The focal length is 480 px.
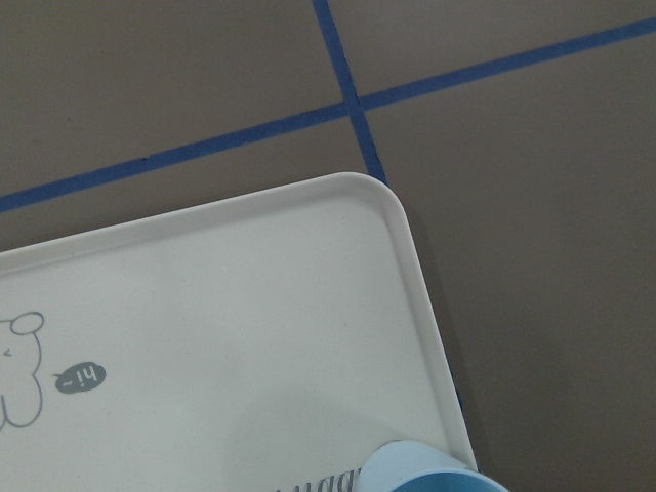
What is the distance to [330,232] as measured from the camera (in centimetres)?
28.9

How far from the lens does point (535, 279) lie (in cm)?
29.1

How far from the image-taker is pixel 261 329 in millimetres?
280

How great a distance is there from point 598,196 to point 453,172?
9.2 centimetres

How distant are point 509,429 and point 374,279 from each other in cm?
11.8

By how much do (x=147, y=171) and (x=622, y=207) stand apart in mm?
297

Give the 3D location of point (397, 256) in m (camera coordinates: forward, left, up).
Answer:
(0.287, -0.041, -0.005)

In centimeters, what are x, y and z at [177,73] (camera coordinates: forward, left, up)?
(30.1, 9.5, 11.1)

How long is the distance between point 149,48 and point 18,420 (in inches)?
9.27

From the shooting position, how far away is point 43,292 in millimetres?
277

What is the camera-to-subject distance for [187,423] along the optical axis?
27.1 cm

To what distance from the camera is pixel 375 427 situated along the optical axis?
0.274 meters

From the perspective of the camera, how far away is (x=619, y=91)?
309 mm

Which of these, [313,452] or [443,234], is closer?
[313,452]

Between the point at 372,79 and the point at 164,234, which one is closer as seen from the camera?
the point at 164,234

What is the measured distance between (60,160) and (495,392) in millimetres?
297

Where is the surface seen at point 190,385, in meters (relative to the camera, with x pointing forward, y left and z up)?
(0.274, 0.080, -0.079)

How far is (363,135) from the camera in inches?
11.80

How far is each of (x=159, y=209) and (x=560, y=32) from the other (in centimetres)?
28.3

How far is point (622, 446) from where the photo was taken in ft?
0.917

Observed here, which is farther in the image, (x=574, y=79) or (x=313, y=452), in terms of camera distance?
(x=574, y=79)
